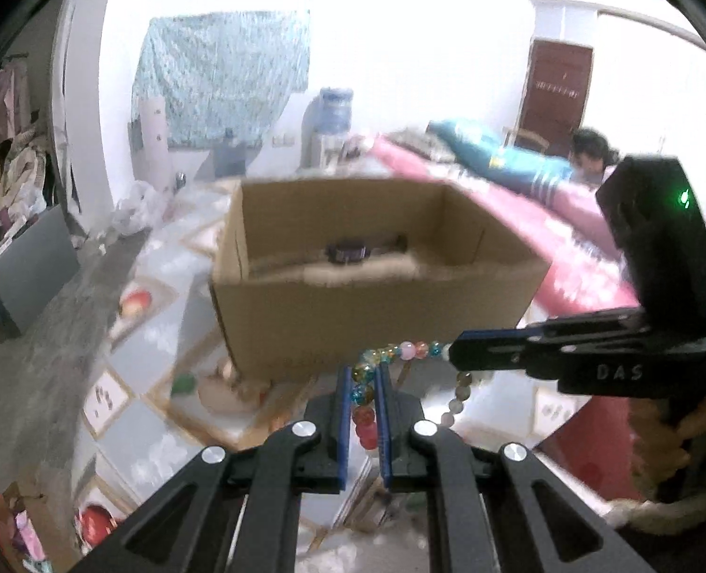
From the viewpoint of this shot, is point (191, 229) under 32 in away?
Yes.
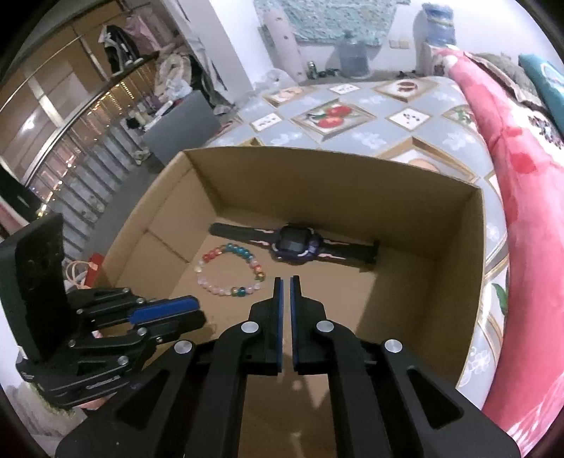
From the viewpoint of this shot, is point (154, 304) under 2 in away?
No.
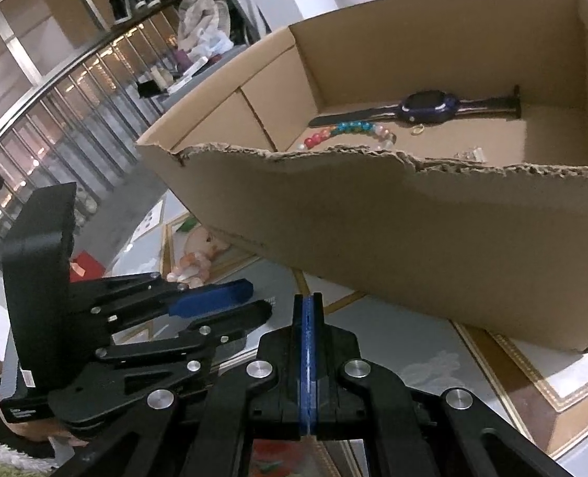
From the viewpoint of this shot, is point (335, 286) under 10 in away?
Yes.
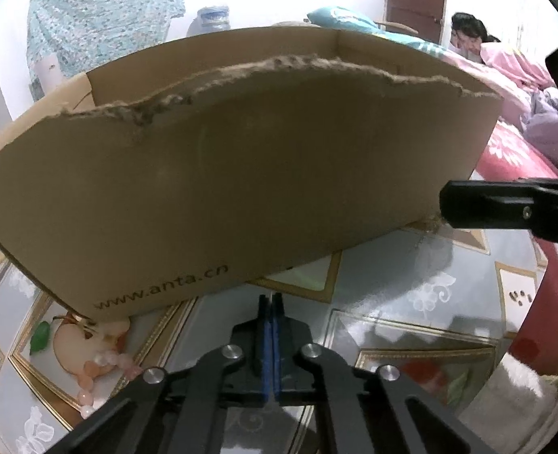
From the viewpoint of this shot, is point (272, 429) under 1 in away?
No.
